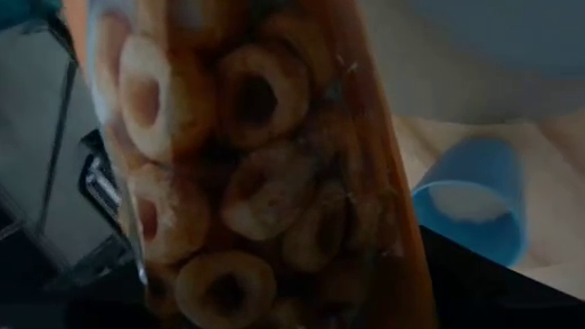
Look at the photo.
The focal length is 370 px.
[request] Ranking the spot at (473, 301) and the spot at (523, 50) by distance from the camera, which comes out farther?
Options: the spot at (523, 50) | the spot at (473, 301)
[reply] the spot at (523, 50)
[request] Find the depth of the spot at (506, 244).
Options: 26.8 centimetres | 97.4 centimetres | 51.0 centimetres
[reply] 26.8 centimetres
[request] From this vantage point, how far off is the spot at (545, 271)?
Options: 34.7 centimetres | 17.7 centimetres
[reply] 34.7 centimetres
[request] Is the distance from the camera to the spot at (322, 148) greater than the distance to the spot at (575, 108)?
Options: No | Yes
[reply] No
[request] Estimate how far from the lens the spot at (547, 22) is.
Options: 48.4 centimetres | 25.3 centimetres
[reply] 25.3 centimetres
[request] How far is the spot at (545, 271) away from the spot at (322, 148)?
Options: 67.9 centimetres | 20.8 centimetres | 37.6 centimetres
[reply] 37.6 centimetres
